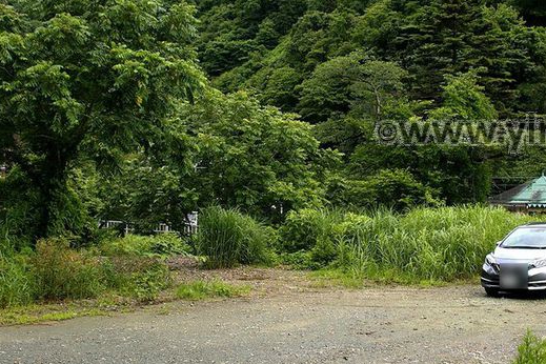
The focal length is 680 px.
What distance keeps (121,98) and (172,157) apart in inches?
71.1

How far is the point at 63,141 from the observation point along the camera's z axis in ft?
45.2

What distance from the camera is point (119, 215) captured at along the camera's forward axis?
19409 mm

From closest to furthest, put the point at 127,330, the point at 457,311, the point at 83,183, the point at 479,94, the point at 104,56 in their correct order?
the point at 127,330 → the point at 457,311 → the point at 104,56 → the point at 83,183 → the point at 479,94

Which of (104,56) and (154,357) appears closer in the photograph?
(154,357)

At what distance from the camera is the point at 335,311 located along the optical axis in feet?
34.8

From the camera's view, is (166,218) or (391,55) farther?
(391,55)

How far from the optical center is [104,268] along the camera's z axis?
40.4 feet

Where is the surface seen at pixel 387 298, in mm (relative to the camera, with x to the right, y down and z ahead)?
(2065, 2073, 12428)

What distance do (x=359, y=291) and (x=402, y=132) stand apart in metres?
13.0

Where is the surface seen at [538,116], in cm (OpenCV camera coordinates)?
(1377, -342, 3495)

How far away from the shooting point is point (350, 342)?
8168 mm

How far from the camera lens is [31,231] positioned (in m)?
13.9

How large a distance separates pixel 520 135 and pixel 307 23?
2056 cm

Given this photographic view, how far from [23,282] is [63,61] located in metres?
4.23

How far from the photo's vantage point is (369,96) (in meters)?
28.4

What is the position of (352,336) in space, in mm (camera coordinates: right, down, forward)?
(988, 1886, 8568)

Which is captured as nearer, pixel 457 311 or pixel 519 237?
pixel 457 311

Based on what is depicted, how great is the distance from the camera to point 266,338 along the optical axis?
841 cm

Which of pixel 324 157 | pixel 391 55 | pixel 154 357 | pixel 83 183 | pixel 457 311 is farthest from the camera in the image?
pixel 391 55

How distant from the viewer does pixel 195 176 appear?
18.7 m

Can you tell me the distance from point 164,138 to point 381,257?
5949 mm

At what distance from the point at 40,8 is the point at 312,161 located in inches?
399
